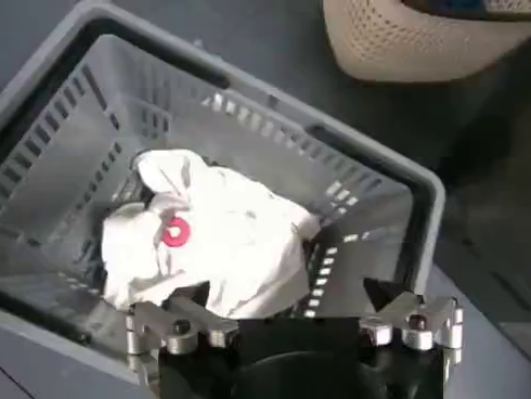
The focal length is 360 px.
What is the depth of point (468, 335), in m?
0.604
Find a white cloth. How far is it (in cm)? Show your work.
Position in the image: (210, 244)
Endpoints: (103, 224), (303, 242)
Apparent size = √((303 - 103)² + (242 - 224)²) = 201 px
Actual size ≈ 28.4 cm
Distance = focal length × actual size / apparent size = 360 × 28.4 / 201 = 50.9 cm
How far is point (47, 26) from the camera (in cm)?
58.2
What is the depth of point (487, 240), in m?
0.523
